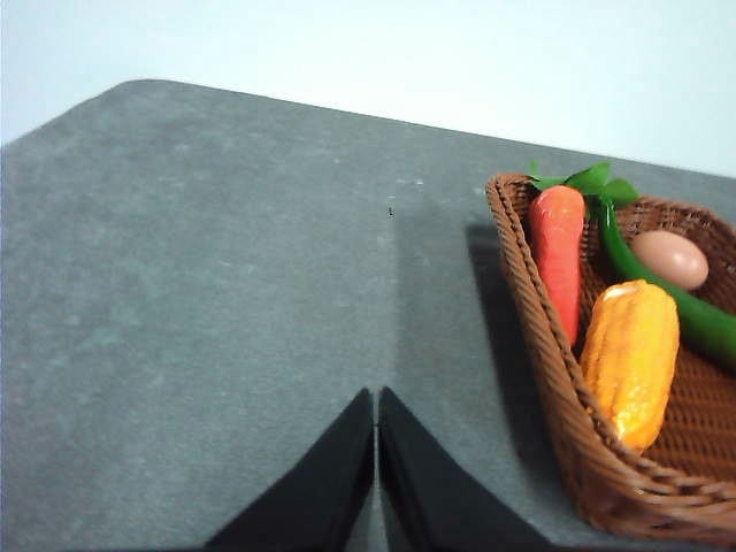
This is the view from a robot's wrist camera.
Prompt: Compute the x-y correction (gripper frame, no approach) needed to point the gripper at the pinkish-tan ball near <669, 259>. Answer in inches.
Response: Right: 8.5 inches / down: 2.1 inches.

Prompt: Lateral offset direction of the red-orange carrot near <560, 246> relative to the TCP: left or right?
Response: Right.

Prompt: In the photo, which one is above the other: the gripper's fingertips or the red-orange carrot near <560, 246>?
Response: The red-orange carrot near <560, 246>.

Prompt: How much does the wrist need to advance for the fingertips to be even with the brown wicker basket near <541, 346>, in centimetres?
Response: 11.5 centimetres.

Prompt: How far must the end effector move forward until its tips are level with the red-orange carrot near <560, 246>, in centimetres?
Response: 23.6 centimetres.

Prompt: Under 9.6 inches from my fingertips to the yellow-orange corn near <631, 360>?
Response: Yes.

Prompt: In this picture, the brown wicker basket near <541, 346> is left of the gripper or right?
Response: Right.

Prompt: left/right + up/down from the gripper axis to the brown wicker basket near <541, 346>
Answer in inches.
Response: Right: 3.0 inches / down: 1.8 inches.

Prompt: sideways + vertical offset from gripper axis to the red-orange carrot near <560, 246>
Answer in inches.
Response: Right: 4.9 inches / down: 1.4 inches.

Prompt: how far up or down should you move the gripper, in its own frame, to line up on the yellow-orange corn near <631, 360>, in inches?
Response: Down: 2.3 inches.

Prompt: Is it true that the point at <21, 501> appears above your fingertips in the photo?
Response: No.

